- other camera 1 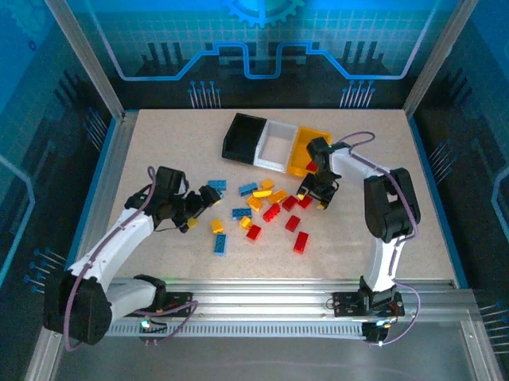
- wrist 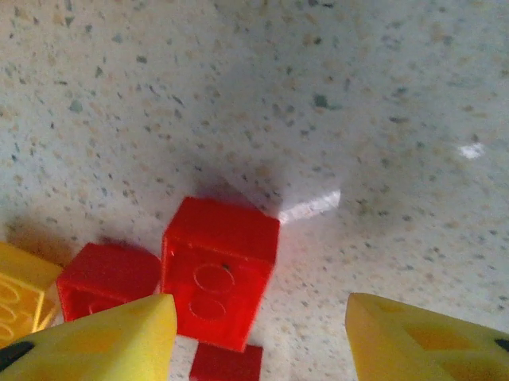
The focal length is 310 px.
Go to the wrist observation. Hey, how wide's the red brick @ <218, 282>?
3.1 cm

